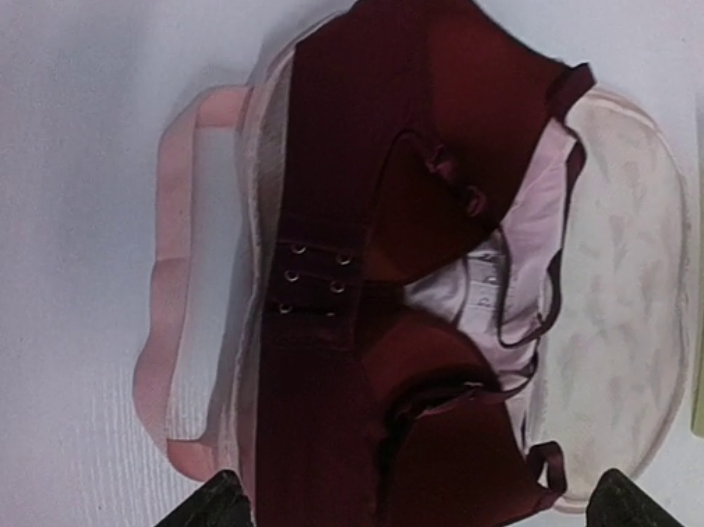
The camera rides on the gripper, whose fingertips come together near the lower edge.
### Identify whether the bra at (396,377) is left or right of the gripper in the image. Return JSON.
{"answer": "left"}

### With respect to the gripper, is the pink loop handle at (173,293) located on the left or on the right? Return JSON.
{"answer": "left"}

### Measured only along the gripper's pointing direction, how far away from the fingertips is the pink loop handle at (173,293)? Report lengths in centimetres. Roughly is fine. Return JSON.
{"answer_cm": 11}

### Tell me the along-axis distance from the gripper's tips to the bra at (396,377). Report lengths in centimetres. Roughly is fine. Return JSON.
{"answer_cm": 10}

